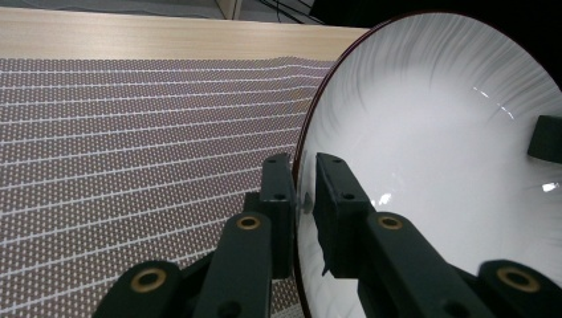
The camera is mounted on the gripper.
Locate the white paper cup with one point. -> No white paper cup visible
